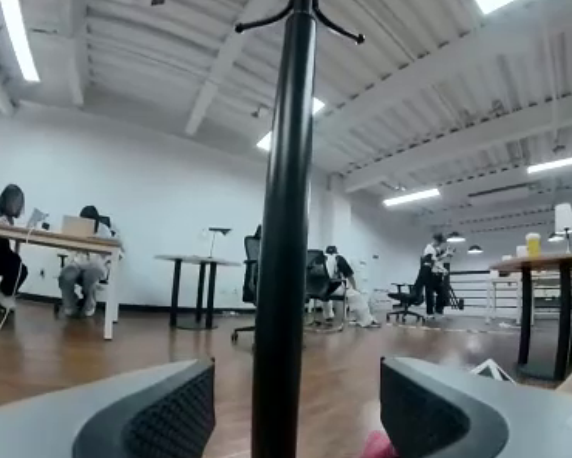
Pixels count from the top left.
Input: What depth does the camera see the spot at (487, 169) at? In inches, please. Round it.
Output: approx. 143 inches
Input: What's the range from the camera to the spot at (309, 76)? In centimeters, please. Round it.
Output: approx. 27 centimeters
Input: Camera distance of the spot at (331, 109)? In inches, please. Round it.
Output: approx. 117 inches
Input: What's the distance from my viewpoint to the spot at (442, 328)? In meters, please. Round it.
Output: approx. 2.59 meters
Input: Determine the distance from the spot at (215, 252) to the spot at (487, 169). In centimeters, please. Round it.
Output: approx. 518 centimeters
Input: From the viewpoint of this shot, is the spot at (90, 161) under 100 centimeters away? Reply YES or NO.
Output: NO
